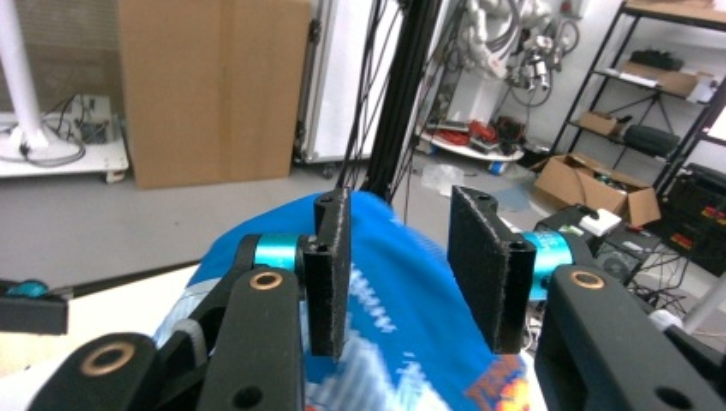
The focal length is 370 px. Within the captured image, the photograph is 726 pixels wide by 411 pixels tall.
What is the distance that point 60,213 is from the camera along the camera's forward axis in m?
1.462

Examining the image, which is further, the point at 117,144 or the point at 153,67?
the point at 117,144

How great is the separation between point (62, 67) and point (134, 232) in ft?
3.300

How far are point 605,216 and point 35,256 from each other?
213.7cm

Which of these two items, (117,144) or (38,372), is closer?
(38,372)

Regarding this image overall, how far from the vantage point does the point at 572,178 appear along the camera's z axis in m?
2.354

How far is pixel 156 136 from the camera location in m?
1.581

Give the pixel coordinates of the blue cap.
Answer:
(403, 315)

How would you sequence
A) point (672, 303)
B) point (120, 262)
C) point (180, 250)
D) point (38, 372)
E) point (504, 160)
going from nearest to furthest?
point (38, 372), point (120, 262), point (180, 250), point (672, 303), point (504, 160)

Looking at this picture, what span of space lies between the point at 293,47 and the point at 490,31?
1.607 metres

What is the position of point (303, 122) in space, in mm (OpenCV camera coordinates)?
(-306, -426, 1927)

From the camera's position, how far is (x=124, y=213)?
1.541 metres

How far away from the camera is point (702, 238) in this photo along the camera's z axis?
216.6 centimetres

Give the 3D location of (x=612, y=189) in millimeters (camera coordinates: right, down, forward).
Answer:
(1469, -92, 2182)

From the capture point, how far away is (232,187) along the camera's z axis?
1.886 m

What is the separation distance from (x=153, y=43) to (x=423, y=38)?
40.22 inches

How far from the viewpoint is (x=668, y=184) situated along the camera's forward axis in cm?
238.6

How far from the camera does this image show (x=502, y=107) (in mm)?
3358
